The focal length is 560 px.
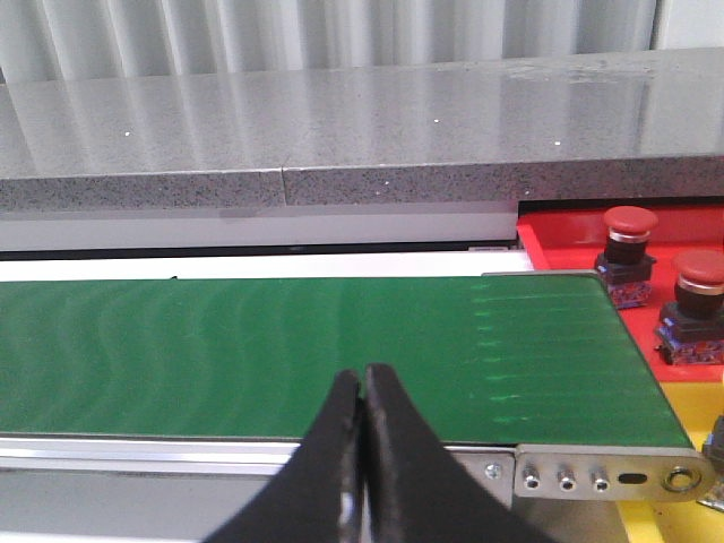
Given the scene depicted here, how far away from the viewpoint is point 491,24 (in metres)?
1.04

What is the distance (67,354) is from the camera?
325 millimetres

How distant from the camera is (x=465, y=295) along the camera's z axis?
0.35 metres

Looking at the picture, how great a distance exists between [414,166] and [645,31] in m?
0.79

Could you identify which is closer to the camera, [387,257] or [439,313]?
[439,313]

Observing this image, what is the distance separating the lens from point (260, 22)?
108.4cm

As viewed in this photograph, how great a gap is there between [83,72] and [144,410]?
1103 millimetres

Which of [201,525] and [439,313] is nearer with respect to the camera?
[201,525]

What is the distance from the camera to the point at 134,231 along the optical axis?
1.930 feet

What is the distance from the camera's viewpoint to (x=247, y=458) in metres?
0.26

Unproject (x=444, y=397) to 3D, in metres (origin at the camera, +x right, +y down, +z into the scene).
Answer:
(0.042, 0.068, 0.274)

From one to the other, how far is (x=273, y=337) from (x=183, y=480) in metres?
0.09

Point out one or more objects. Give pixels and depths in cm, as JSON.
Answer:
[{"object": "red tray", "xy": [566, 240], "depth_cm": 53.9}]

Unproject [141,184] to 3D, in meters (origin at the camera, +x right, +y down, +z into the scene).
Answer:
(-0.212, -0.072, 0.548)

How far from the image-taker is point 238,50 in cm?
110.7

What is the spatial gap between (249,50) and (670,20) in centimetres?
78.3

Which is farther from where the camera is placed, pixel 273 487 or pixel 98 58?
pixel 98 58

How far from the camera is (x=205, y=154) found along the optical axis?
1.932ft
